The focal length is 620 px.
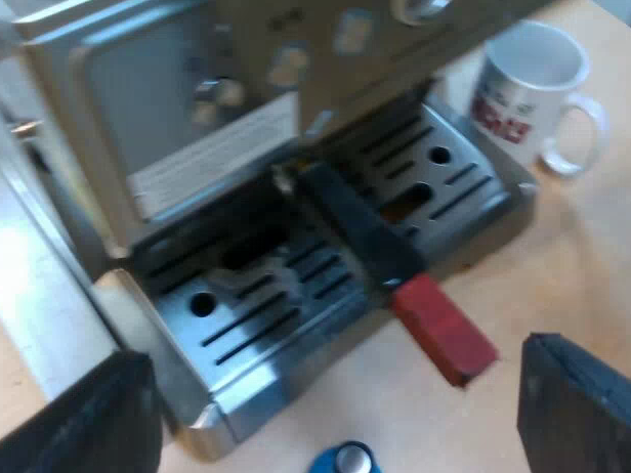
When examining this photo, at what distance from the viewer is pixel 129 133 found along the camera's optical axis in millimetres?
193

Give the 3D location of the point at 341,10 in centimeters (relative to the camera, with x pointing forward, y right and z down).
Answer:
(21.8, 0.9, -7.8)

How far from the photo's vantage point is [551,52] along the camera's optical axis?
0.533 m

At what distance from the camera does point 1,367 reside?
43.9 centimetres

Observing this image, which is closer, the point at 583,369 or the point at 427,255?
the point at 583,369

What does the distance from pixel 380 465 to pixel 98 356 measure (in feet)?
0.643

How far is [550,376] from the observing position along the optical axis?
0.103 meters

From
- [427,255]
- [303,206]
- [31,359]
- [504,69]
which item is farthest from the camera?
[504,69]

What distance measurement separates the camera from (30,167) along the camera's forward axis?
1.094ft

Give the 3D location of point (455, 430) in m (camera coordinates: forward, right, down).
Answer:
(0.427, 0.097, 0.134)

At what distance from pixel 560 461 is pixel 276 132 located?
0.170m

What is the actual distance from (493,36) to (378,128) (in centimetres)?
20.5

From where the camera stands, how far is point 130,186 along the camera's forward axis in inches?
8.27

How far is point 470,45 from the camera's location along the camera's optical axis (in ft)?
0.960

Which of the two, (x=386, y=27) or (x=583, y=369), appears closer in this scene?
(x=583, y=369)

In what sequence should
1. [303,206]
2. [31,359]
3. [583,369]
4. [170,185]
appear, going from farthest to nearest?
1. [31,359]
2. [303,206]
3. [170,185]
4. [583,369]

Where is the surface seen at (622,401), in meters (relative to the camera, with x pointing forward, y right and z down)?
(0.088, 0.043, 0.023)

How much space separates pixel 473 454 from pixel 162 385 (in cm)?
21.2

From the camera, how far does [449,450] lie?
1.376ft

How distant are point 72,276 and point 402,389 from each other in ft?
0.791

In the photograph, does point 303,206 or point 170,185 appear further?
point 303,206

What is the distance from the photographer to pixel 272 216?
451mm

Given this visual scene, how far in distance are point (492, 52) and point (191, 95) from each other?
374 millimetres
